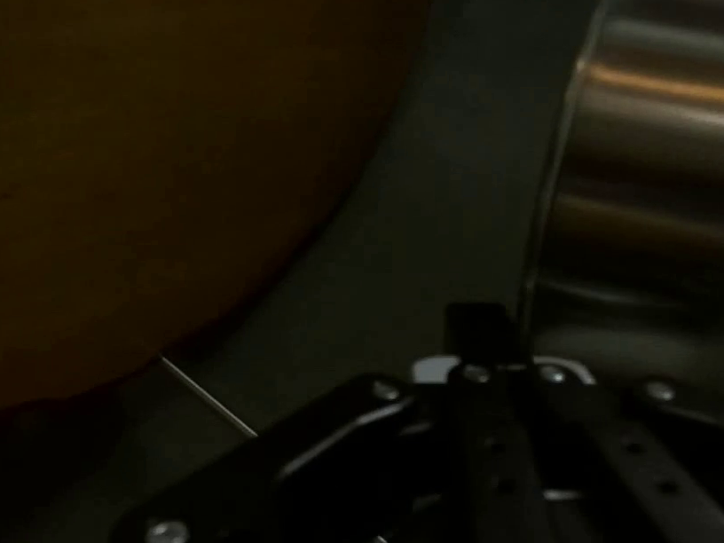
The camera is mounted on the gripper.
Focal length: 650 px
Estimate the camera's range to the spot at pixel (114,185).
Answer:
Maybe 73.2 cm.
From the spot at pixel (544,112), how far is the spot at pixel (33,288)?
Answer:
It's about 77.5 cm.
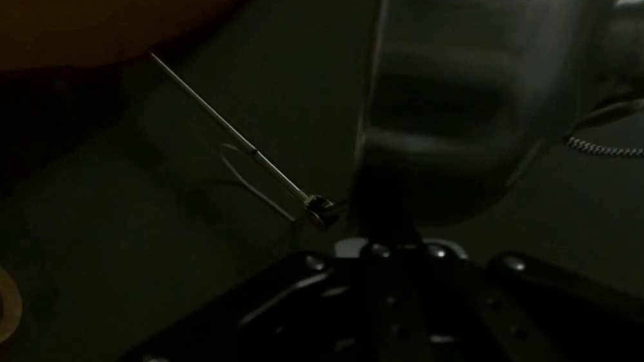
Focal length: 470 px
Estimate the camera's range to the thin lamp rod near (217,115).
Answer:
Maybe 85.0 cm.
From the spot at pixel (69,161), how far is the joint near (321,209)?
Answer:
It's about 64.7 cm.
